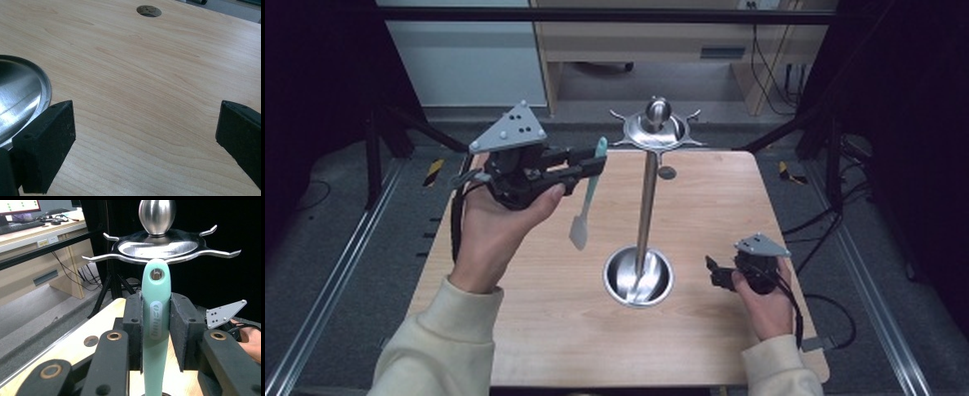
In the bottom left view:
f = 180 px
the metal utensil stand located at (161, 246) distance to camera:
139 mm
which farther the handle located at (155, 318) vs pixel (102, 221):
pixel (102, 221)
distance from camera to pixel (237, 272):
1113 mm
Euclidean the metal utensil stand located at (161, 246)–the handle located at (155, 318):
62 mm
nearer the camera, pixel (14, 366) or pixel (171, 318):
pixel (171, 318)
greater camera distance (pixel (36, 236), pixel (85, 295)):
pixel (85, 295)
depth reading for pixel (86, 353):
550 mm
